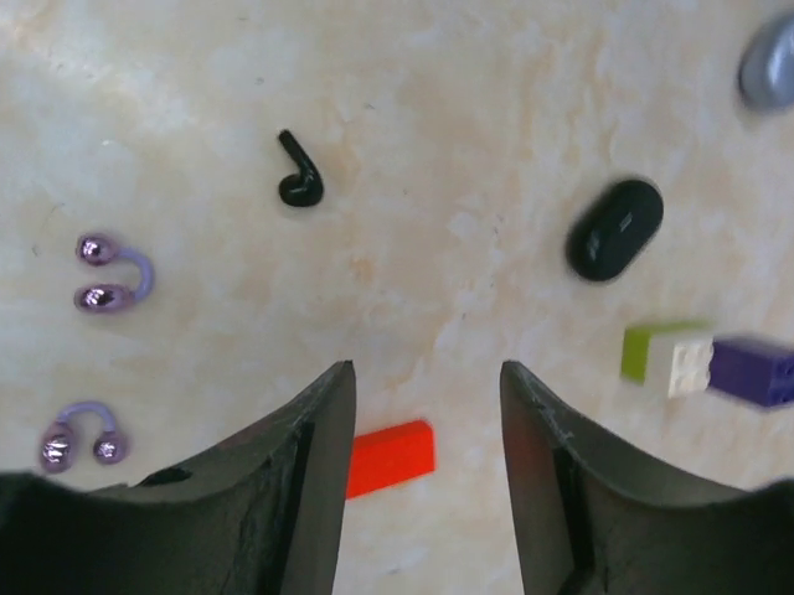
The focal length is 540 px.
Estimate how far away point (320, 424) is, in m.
0.10
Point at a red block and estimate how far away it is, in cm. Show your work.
Location: (390, 456)
Endpoints: (381, 430), (396, 485)
Apparent size = √((396 - 381)² + (485 - 430)²) = 57 px
Physical size ≈ 2.8 cm
Depth = focal length · physical size / apparent size = 540 · 2.8 / 57 = 26.5 cm
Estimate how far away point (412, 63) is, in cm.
24.2
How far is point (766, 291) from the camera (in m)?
0.38
